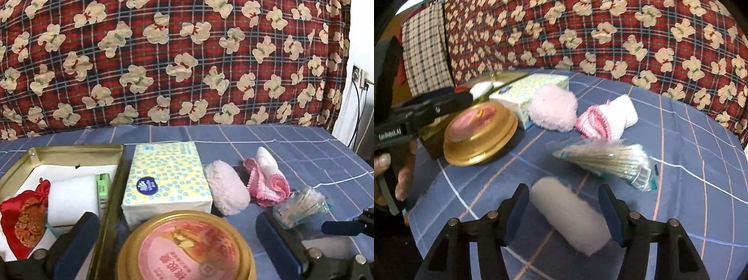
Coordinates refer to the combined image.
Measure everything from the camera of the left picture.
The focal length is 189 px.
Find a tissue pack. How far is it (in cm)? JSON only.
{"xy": [166, 182], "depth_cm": 20.2}
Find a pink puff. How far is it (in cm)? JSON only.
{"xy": [227, 188], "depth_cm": 20.4}
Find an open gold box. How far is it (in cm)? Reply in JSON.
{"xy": [108, 226], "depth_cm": 16.6}
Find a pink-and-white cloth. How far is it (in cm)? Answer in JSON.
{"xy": [268, 180], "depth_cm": 23.3}
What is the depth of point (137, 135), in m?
0.426
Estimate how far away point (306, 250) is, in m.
0.065
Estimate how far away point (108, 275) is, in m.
0.149
